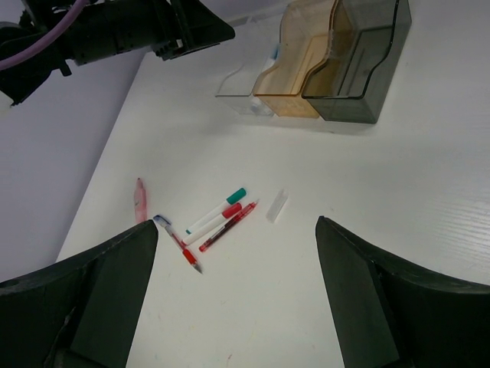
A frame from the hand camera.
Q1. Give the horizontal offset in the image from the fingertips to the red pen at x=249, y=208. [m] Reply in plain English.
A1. With respect to the gripper tips, the lateral displacement of the red pen at x=249, y=208 is 0.010 m to the right.

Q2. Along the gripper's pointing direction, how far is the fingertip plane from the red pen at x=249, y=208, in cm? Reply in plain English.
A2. In the gripper's forward direction, the gap from the tips to the red pen at x=249, y=208 measures 17.3 cm.

